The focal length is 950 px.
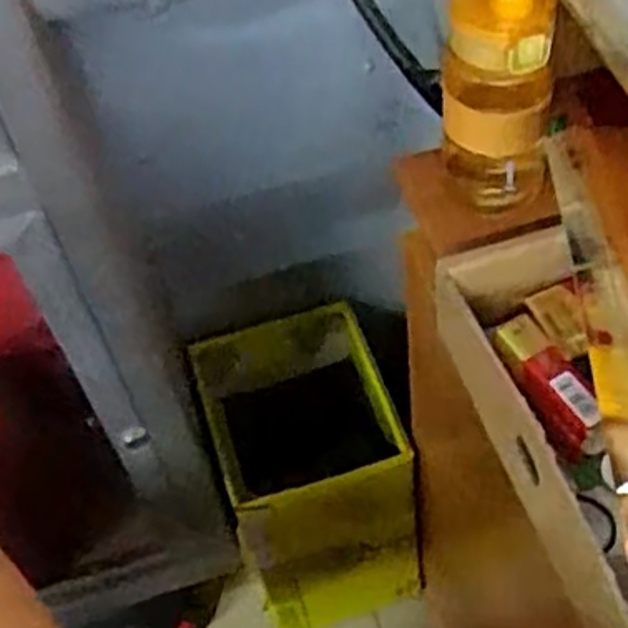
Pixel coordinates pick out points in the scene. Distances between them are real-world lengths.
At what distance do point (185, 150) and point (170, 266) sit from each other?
171mm

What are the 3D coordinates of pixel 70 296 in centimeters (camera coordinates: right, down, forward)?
(-18.9, -1.3, 78.3)

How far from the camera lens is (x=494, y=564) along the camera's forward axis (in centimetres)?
115.5

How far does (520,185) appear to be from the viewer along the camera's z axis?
72.2cm

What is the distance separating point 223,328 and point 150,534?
280mm

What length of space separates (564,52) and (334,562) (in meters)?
0.750

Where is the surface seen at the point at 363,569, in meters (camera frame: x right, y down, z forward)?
(0.068, 0.347, 1.283)

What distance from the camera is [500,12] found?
597 millimetres

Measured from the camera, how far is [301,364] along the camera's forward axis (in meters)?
1.259

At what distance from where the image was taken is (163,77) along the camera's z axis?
970 millimetres

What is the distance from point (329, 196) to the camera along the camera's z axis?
110.3 centimetres

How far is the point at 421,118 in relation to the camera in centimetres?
100.8

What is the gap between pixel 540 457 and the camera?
52.4 cm

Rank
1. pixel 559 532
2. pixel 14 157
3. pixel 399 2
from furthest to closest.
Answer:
pixel 399 2 > pixel 14 157 > pixel 559 532

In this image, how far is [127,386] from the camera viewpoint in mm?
885

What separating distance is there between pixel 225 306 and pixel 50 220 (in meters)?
0.530

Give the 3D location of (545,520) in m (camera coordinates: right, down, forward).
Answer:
(0.132, 0.118, 0.527)

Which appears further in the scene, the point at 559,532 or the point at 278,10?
the point at 278,10

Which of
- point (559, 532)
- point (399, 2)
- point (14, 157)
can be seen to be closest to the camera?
point (559, 532)

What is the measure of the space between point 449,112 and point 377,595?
855 mm

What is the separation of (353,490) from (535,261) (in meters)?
0.523

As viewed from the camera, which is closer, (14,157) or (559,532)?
(559,532)

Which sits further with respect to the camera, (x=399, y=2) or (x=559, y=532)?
(x=399, y=2)
